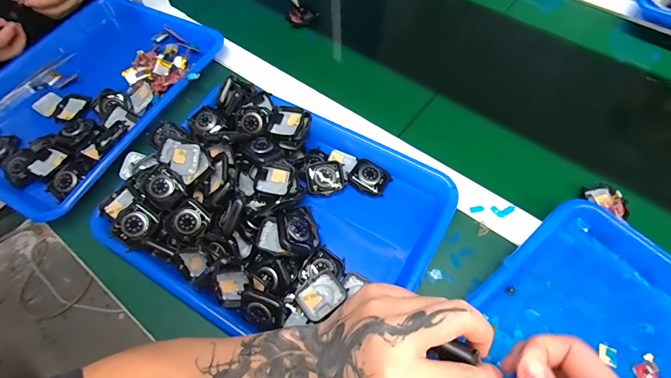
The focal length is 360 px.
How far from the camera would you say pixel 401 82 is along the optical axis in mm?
1245

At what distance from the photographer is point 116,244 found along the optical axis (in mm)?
362

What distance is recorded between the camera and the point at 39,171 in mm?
423

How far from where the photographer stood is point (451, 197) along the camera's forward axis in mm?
376

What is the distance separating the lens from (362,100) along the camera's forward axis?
127.6cm

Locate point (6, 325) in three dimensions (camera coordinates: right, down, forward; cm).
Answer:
(-94.6, 39.2, 102.9)

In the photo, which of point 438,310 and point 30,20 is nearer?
point 438,310

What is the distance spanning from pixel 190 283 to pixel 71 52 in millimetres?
436

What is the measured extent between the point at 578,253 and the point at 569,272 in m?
0.025

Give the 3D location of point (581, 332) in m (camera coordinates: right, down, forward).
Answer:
(0.228, 0.132, 0.331)

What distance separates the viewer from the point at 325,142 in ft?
1.450

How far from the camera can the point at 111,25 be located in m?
0.568

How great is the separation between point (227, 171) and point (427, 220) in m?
0.216

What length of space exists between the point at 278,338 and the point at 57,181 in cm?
34.5

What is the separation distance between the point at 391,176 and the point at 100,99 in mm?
393

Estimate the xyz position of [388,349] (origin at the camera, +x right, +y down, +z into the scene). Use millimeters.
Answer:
(29, 89, 199)

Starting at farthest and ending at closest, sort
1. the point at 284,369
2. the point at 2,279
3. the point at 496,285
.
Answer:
the point at 2,279, the point at 496,285, the point at 284,369

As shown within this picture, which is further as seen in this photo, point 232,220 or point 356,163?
point 356,163

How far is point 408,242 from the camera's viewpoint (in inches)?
15.00

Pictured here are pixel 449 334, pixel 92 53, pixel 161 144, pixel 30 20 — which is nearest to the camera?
pixel 449 334

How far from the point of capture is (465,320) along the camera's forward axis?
0.641 ft

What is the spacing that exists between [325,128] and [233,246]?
0.576 feet

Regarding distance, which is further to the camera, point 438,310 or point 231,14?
point 231,14
